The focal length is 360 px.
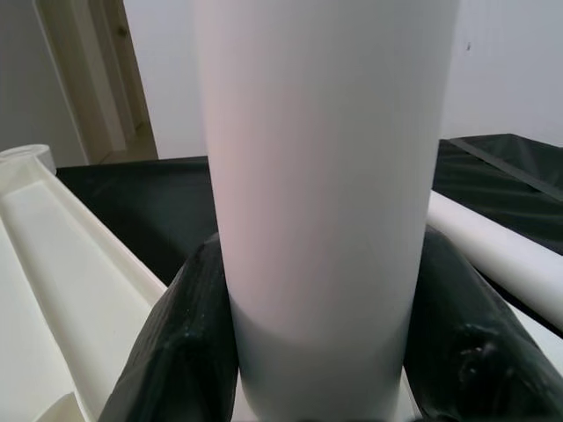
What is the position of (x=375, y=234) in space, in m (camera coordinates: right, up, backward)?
(0.014, -0.004, -0.055)

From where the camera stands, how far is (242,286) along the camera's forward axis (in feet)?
0.20

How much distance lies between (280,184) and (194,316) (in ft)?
0.09

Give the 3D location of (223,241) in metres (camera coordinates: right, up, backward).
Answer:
(-0.010, -0.006, -0.063)

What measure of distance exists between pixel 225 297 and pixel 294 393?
22mm

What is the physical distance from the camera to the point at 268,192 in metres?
0.05

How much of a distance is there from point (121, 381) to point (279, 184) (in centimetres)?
4.2

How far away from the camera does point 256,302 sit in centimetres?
6.0

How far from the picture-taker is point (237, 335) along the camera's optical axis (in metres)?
0.07

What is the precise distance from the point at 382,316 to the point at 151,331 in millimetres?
39

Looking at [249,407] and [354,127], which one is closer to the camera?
[354,127]

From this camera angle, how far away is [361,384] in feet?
0.21

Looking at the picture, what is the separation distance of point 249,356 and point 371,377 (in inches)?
0.90

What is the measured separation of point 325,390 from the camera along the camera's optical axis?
0.06 meters

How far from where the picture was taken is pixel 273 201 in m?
0.05

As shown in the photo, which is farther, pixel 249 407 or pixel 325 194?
pixel 249 407

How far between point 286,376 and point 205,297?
0.02 metres

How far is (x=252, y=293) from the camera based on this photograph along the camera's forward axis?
6.0cm

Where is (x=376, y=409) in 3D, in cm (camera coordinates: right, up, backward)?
(1.9, -4.0, -7.0)

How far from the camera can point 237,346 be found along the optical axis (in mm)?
70
